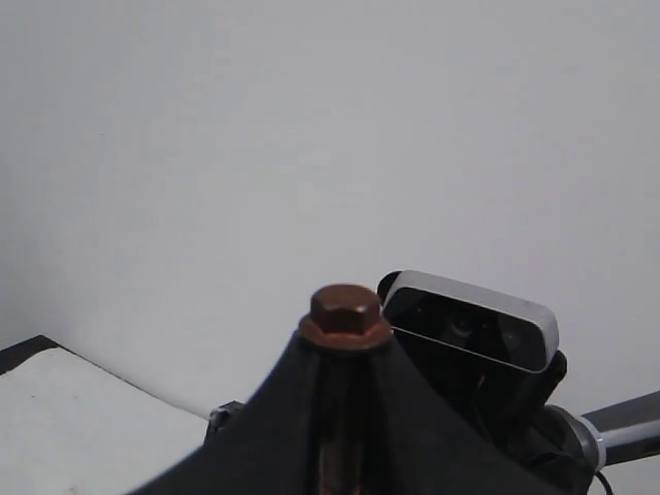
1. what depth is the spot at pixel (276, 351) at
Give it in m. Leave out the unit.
0.697
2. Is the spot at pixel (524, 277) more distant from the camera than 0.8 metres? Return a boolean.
False
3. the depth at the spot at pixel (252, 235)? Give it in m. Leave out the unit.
0.661
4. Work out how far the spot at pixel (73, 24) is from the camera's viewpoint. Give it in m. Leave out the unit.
0.638
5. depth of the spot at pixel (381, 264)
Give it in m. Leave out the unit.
0.635
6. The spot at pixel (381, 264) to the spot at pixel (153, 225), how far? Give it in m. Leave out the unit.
0.310
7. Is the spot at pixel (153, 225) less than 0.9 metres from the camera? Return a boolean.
True
